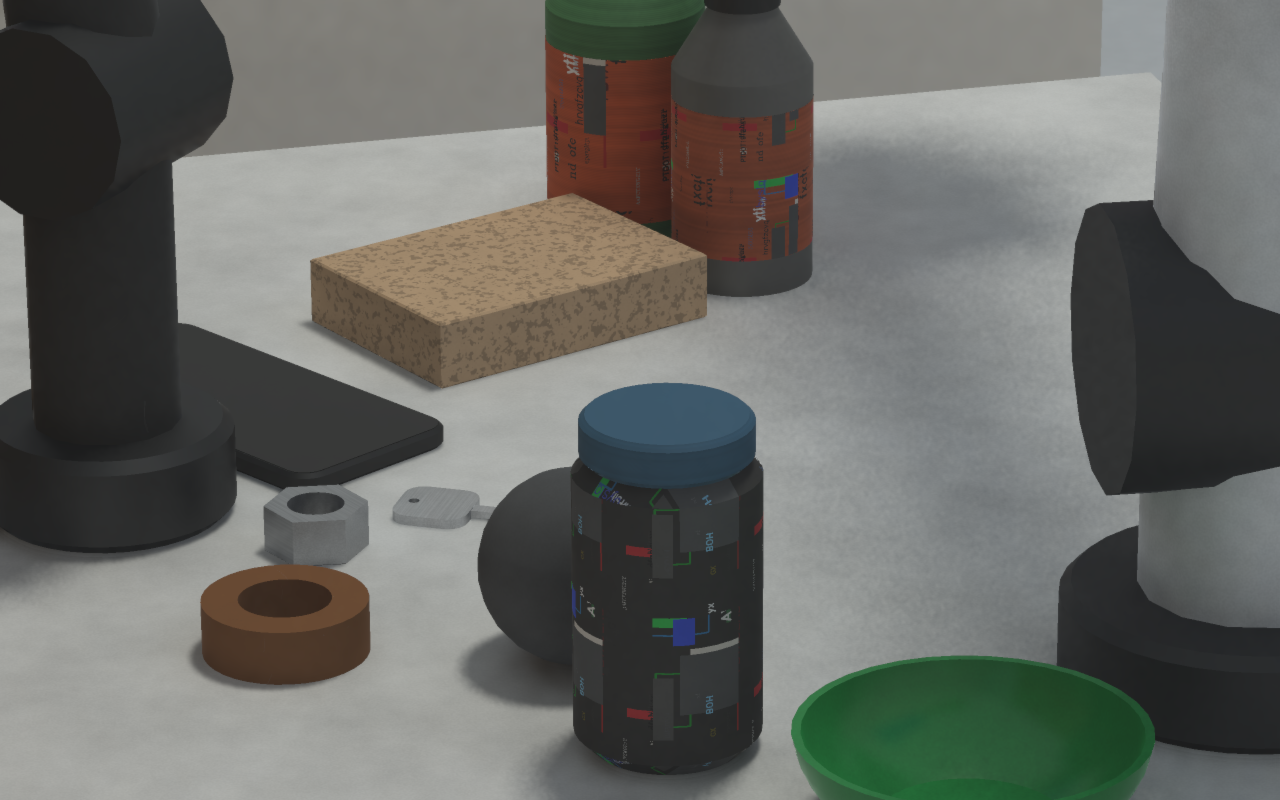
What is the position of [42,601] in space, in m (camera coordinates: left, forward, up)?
(0.207, 1.948, -0.070)

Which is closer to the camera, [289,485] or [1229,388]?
[1229,388]

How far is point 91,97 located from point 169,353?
114 mm

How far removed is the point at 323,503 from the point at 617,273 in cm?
22.0

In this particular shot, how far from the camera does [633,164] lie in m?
2.243

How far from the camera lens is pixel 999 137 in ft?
7.853

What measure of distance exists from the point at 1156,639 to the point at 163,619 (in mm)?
348

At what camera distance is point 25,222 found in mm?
1975

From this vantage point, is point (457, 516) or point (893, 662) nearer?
point (893, 662)

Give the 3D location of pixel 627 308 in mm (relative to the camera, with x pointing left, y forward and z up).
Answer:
(5, 2172, 35)

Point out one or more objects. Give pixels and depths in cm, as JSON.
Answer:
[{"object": "key", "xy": [439, 508], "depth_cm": 201.3}, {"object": "jar", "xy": [667, 578], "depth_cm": 178.4}]

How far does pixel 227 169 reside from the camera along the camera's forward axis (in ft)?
7.745

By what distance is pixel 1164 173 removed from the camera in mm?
1797

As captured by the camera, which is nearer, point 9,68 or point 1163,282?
point 1163,282

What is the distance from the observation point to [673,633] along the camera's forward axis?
179.2 centimetres

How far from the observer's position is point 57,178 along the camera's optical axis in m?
1.938

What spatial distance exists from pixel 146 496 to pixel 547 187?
1.146 feet

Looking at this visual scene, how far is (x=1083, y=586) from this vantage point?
6.131ft
